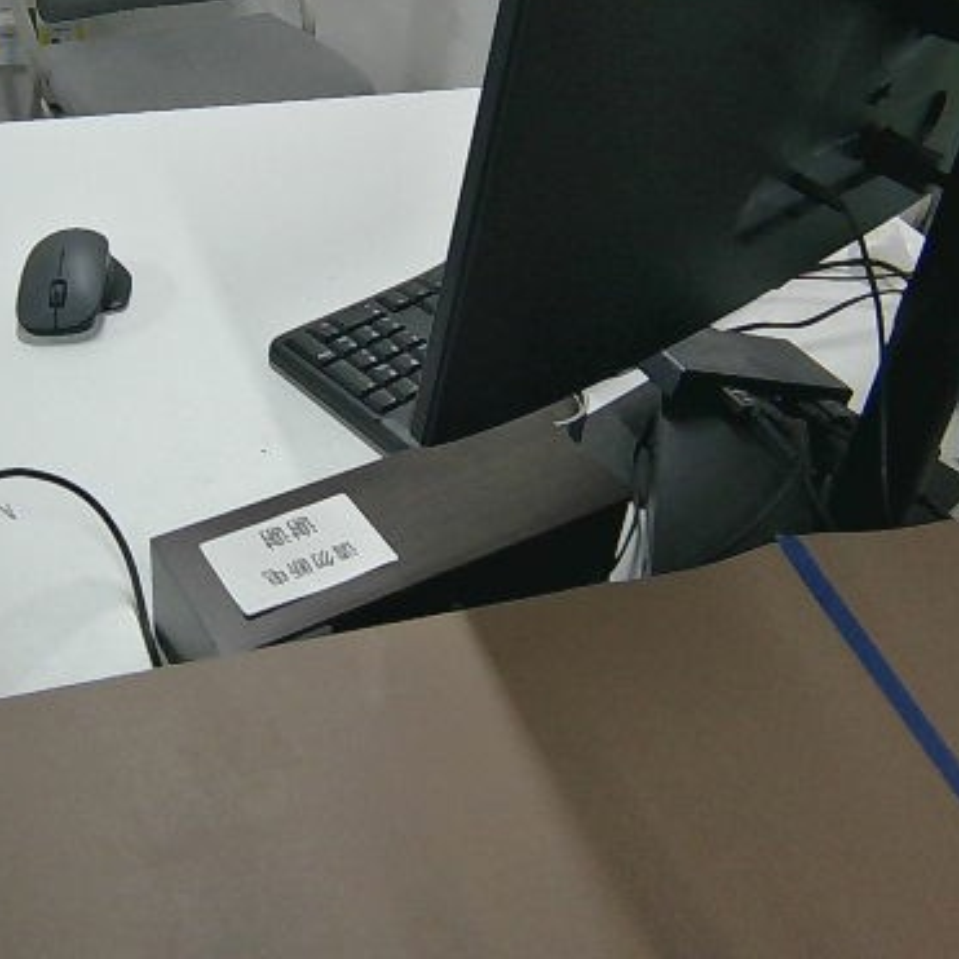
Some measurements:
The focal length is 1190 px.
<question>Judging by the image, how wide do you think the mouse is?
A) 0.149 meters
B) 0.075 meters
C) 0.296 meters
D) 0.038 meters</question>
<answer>B)</answer>
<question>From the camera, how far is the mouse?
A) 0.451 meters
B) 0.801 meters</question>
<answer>B)</answer>
